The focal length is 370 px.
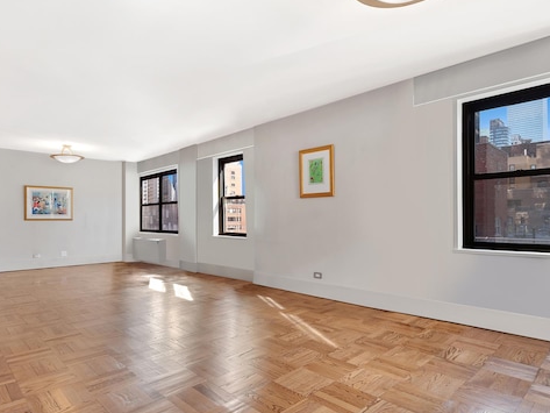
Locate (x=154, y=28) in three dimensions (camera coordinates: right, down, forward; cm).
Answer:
(-90, -132, 279)

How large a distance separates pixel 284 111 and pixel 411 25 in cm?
231

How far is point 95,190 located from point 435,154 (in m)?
7.33

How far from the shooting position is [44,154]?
7.60 metres

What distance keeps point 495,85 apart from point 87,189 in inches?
310

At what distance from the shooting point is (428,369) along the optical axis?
2337 mm

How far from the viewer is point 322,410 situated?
1.84 meters

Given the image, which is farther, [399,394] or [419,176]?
[419,176]

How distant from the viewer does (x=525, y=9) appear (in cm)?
262

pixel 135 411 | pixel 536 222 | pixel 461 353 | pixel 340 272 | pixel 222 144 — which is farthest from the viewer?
pixel 222 144

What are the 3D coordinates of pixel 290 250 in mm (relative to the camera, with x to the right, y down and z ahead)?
(207, 616, 5038)

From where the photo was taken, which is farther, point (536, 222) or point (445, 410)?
point (536, 222)

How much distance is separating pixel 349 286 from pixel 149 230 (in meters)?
5.75

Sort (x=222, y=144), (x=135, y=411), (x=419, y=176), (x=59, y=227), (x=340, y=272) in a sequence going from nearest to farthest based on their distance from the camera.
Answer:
(x=135, y=411) → (x=419, y=176) → (x=340, y=272) → (x=222, y=144) → (x=59, y=227)

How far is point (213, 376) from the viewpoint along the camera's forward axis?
7.31 ft

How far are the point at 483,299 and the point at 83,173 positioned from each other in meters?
7.96

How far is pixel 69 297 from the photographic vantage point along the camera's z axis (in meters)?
4.61

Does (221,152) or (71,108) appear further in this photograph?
(221,152)

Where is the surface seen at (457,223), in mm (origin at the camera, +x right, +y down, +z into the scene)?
(1704, 168, 3439)

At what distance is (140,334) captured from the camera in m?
3.06

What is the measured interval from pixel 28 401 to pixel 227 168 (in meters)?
4.89

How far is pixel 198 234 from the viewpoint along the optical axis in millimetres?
6787

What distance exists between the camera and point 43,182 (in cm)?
756
